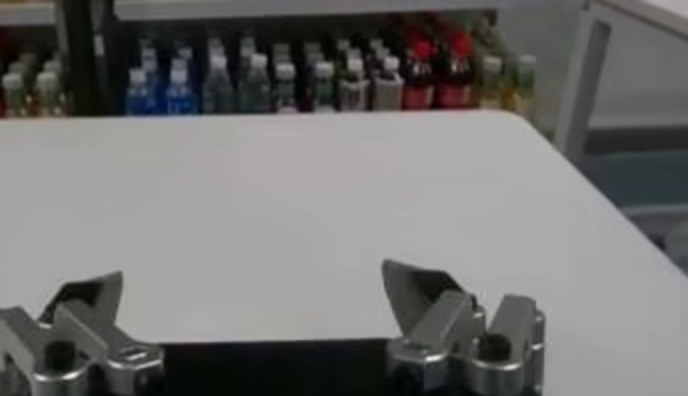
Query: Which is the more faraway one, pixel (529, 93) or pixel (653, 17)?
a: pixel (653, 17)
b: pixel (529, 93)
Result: b
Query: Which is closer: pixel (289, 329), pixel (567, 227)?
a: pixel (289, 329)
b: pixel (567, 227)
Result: a
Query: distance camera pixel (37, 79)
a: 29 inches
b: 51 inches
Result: b
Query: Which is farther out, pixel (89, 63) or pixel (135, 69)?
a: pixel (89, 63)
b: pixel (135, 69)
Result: b
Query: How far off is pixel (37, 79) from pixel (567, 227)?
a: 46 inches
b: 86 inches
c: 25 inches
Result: a
